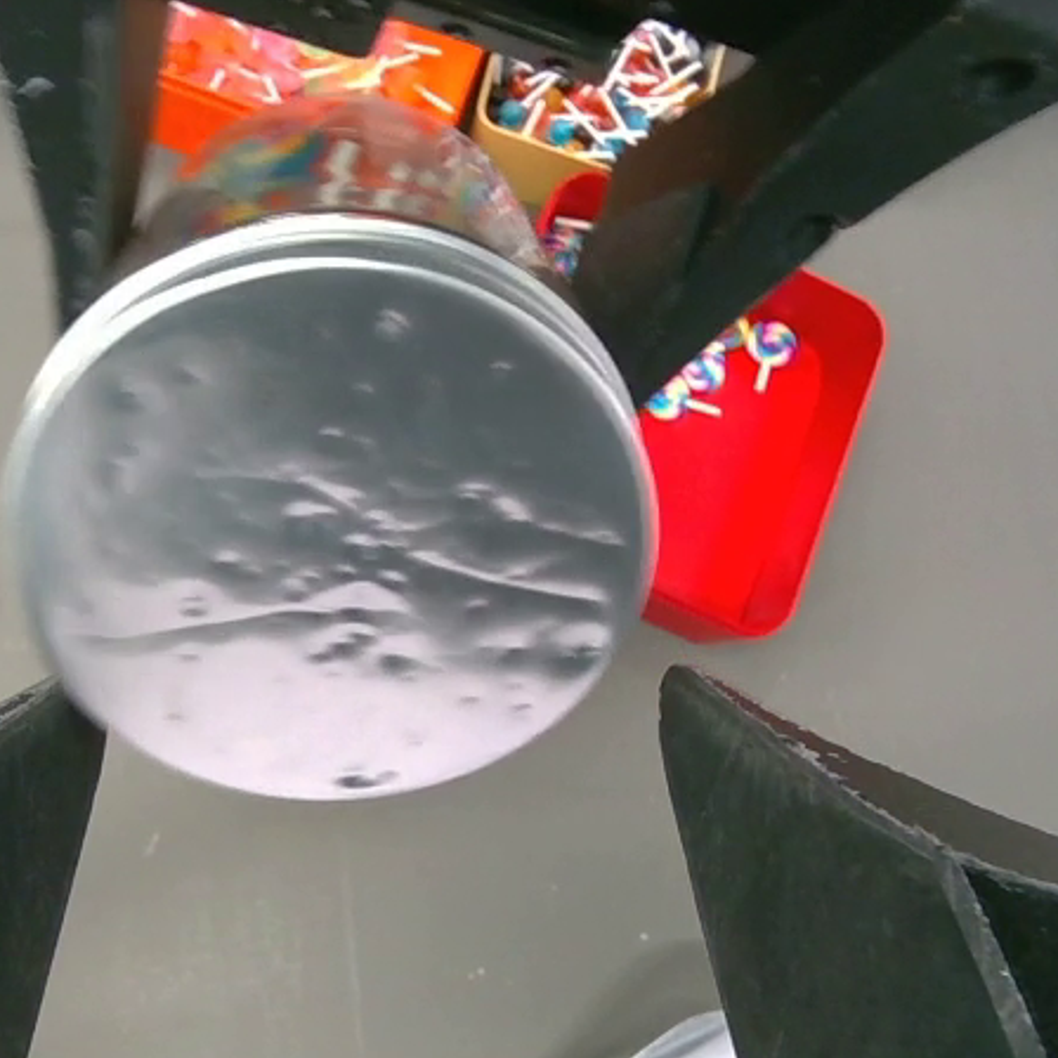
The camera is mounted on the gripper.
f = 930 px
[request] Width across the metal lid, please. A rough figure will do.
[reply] 8 cm
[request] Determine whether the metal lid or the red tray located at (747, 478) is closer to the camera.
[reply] the metal lid
